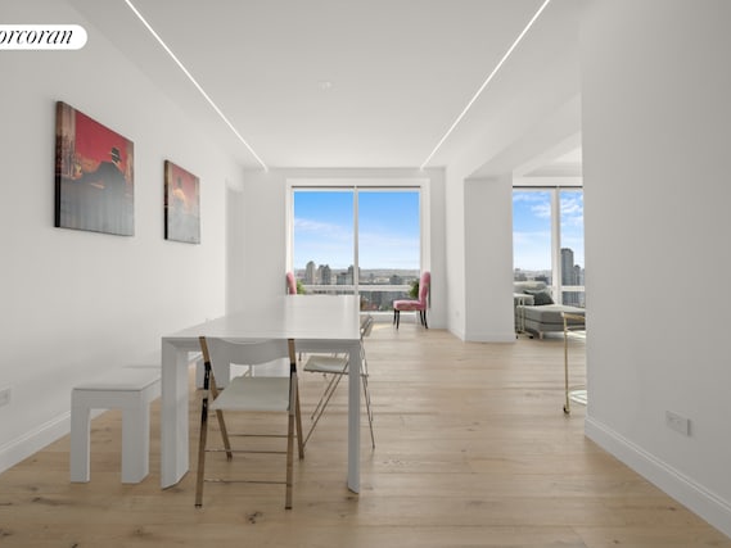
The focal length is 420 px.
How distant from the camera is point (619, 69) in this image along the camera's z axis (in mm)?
2532

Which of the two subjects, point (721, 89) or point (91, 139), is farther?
point (91, 139)

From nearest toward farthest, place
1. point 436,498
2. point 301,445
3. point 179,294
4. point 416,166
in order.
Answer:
point 436,498 < point 301,445 < point 179,294 < point 416,166

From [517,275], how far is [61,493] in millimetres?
7968

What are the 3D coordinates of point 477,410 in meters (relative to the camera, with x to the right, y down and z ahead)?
(0.90, 1.09, 3.36)

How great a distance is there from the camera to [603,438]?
268 cm

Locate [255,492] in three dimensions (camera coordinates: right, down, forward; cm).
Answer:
(-56, 111, 211)

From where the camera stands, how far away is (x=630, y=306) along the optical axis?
2439 millimetres

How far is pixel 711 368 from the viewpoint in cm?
190

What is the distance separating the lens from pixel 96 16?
9.83 ft

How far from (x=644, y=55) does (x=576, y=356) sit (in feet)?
13.1

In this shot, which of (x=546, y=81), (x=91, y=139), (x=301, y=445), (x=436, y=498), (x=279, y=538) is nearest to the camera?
(x=279, y=538)

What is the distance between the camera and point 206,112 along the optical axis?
486 cm

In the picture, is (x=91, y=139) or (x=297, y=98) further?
(x=297, y=98)

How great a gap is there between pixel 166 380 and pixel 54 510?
728 mm

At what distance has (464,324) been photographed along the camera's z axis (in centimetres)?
656

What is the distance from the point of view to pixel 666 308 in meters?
2.16

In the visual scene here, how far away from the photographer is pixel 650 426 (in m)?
2.27

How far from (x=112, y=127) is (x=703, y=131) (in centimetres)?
394

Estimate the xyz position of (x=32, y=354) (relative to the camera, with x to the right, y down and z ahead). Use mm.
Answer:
(-2067, 503, 2551)

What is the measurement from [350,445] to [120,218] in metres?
2.71

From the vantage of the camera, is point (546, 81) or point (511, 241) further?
point (511, 241)

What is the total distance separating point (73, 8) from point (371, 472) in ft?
12.1
